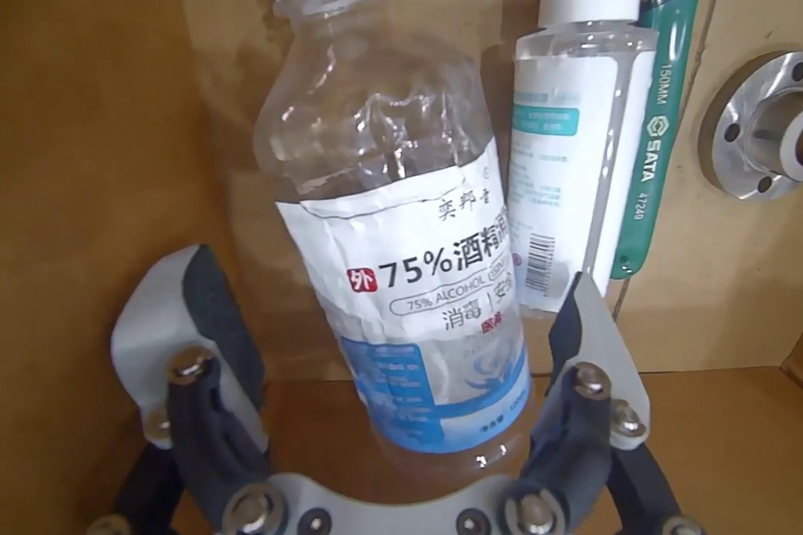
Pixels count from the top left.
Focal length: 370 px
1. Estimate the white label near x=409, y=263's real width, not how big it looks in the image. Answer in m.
The white label near x=409, y=263: about 0.056 metres.
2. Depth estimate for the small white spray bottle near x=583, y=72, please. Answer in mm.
Estimated at 100 millimetres.
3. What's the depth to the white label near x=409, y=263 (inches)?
The camera is 3.8 inches from the white label near x=409, y=263.
